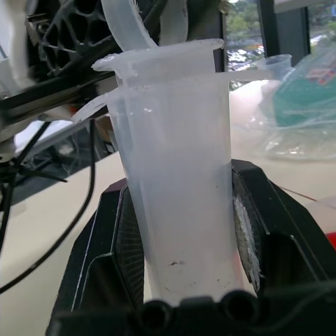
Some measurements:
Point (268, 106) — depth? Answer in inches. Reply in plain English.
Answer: In this image, the depth of point (268, 106) is roughly 18.9in.
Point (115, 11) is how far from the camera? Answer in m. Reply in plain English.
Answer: In this image, the depth of point (115, 11) is roughly 0.072m.
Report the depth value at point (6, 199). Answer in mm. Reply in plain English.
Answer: Relative to the camera, point (6, 199) sits at a depth of 239mm.
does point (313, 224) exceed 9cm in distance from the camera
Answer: No.
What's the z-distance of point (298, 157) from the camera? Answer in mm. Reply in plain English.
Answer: The range from the camera to point (298, 157) is 408mm.
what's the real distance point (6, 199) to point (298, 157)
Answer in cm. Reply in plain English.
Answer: The actual distance between point (6, 199) and point (298, 157) is close to 37.7cm.
